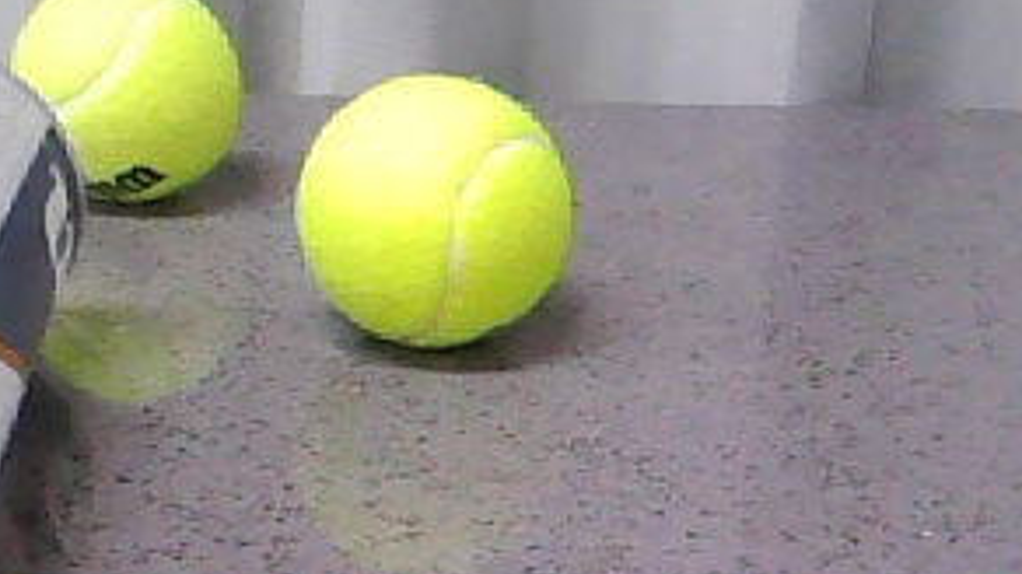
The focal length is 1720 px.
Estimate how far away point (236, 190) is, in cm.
53.8
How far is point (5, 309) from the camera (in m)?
0.304
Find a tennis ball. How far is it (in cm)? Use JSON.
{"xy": [432, 190], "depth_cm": 39.7}
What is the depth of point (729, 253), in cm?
51.1
